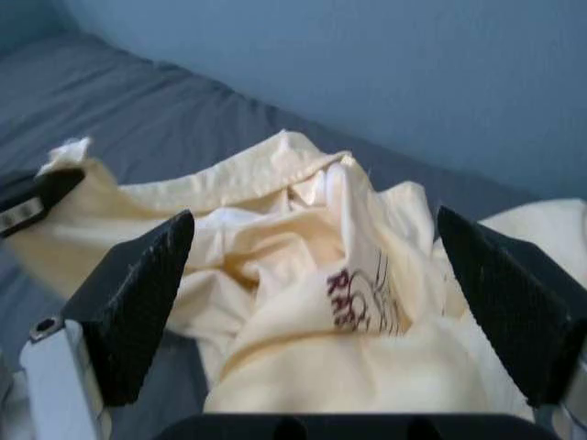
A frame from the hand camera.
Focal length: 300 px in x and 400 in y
Q1. For this image, determine the depth of the pale yellow garment @ x=303, y=358.
A1. Approximately 204 millimeters

Q2. From the camera's point of view, is the spot at x=352, y=147 more than 200 millimeters away? Answer yes or no.
A2. Yes

Q3. Report the point-to-point distance between the pale yellow garment @ x=303, y=358 and the spot at x=471, y=23.
A3. Approximately 376 millimeters

Q4. From this vantage point, how far off is the spot at x=509, y=357?
A4. Approximately 84 millimeters

Q5. Please give distance of the spot at x=358, y=46 from the spot at x=473, y=208.
A5. Approximately 249 millimeters

